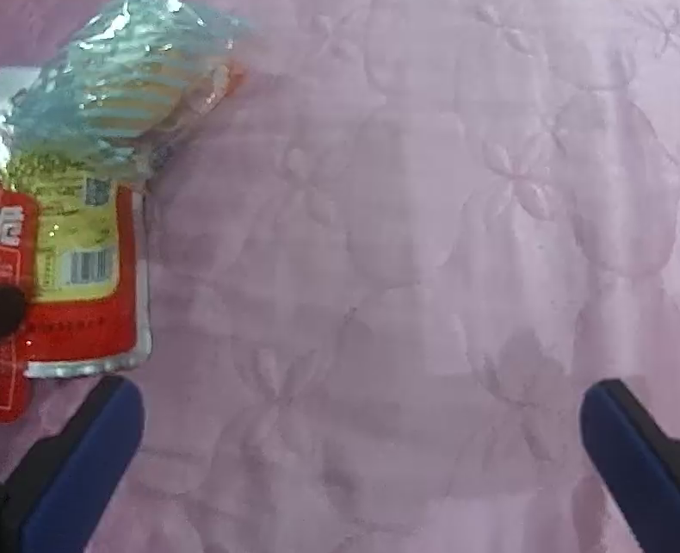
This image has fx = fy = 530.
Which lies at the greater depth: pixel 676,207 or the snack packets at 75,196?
snack packets at 75,196
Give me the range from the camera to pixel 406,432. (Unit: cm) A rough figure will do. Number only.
14
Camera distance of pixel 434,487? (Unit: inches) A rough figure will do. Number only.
5
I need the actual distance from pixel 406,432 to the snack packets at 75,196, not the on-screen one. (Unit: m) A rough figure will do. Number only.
0.14
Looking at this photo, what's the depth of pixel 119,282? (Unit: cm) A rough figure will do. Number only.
17
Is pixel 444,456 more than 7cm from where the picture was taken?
Yep.
